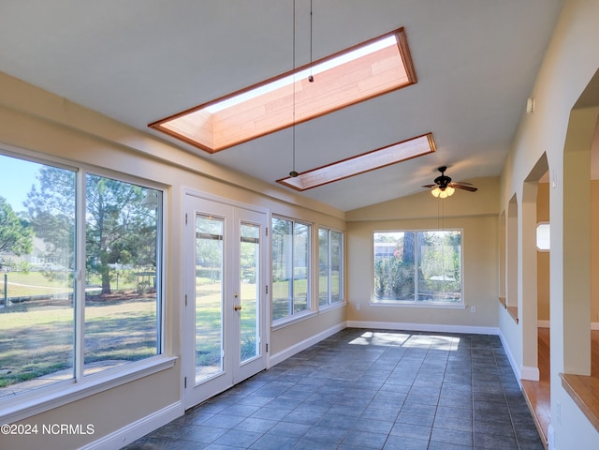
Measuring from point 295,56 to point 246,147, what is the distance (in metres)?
1.56

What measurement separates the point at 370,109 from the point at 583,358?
2487mm

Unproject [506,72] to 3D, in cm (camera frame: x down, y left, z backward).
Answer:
(-124, -169, -371)

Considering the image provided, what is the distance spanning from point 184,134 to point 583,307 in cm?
320

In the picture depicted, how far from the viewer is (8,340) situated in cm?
259

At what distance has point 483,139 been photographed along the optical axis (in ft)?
18.6

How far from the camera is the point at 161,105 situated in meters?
3.23

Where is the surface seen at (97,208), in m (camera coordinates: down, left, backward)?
(-0.12, 1.46, -3.28)

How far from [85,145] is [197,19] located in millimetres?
1289

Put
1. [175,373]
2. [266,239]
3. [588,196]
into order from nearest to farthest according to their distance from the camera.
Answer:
1. [588,196]
2. [175,373]
3. [266,239]

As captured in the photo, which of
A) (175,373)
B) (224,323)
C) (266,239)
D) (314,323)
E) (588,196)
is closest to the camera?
(588,196)

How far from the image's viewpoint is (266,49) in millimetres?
2807

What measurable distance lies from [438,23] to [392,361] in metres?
4.56

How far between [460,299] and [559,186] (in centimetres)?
618

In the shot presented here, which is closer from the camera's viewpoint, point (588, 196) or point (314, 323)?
point (588, 196)

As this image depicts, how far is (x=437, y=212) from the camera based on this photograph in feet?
28.2

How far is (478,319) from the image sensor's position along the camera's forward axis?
8430 mm

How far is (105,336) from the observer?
3.32 meters

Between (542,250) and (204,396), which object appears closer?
(204,396)

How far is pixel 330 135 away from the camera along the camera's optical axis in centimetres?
453

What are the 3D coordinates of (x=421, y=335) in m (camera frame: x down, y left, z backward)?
(2.00, -2.22, -8.24)

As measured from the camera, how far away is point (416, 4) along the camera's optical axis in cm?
259

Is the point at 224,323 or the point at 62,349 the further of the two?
the point at 224,323
